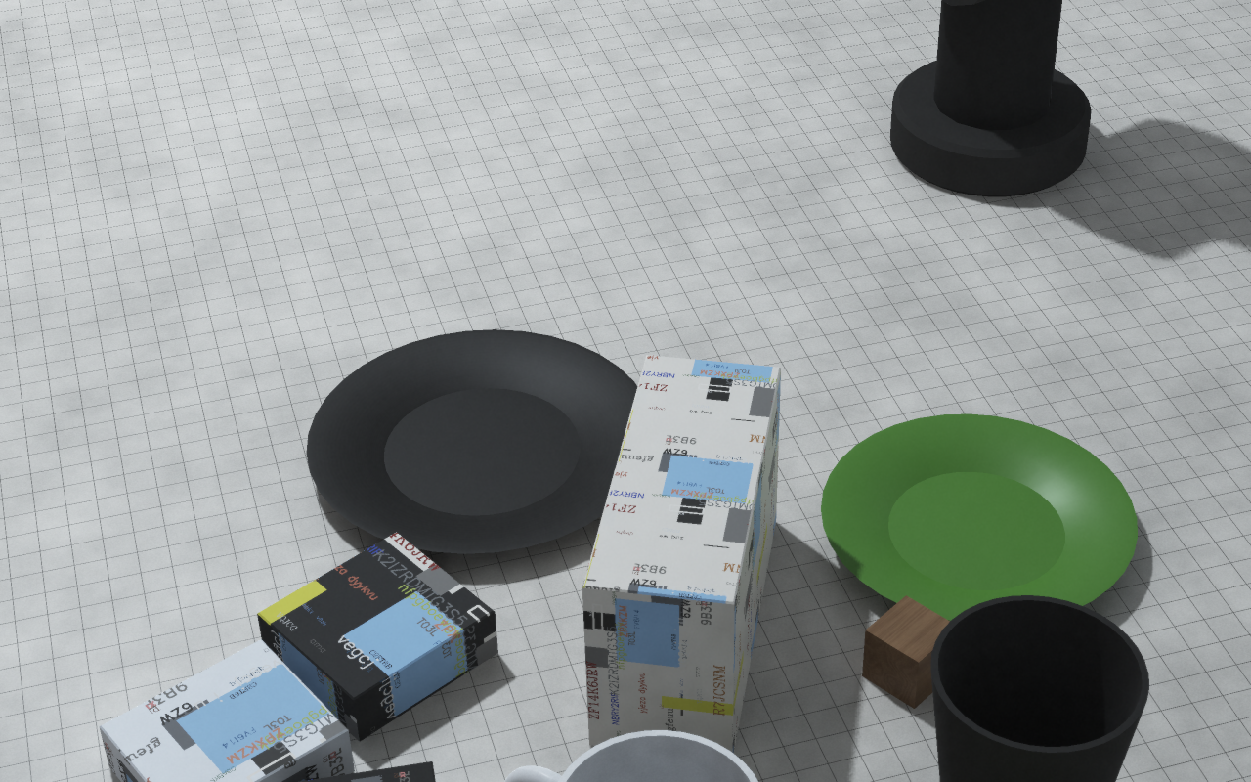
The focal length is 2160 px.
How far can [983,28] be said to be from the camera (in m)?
1.312

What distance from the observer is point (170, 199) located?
54.09 inches

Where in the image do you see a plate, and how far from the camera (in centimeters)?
(977,514), 112.1 centimeters

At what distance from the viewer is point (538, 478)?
1151mm

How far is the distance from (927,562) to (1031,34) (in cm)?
38.6

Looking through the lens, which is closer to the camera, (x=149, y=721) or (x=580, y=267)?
(x=149, y=721)

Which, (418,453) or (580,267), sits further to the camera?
(580,267)

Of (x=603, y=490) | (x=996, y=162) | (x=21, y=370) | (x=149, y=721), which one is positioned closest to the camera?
(x=149, y=721)

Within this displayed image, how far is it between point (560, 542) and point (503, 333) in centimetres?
16.4

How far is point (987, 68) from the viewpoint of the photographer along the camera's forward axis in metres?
1.327

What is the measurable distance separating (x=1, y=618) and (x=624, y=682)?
33.0 cm

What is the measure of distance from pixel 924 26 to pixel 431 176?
38.2cm

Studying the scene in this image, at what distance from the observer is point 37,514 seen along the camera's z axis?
1142 millimetres

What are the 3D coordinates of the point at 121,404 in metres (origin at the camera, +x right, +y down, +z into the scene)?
(-0.283, 0.007, 1.213)

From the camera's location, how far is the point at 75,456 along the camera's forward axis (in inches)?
46.42

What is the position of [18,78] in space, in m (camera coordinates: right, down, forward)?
(-0.420, -0.216, 1.496)

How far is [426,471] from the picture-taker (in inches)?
45.54

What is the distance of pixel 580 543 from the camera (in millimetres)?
1116
